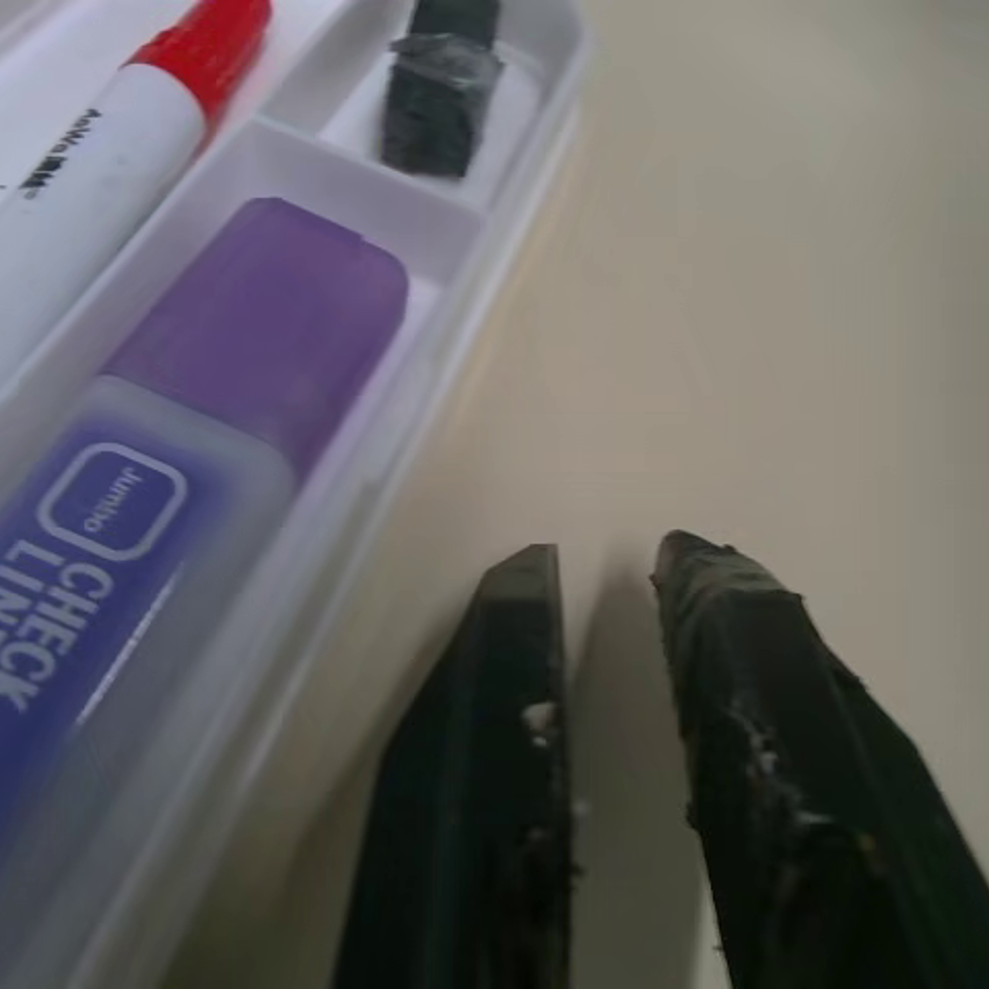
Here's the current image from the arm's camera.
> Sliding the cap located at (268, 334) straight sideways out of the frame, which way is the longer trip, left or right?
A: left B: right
B
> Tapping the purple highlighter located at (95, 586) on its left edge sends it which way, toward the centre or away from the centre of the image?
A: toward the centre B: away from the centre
A
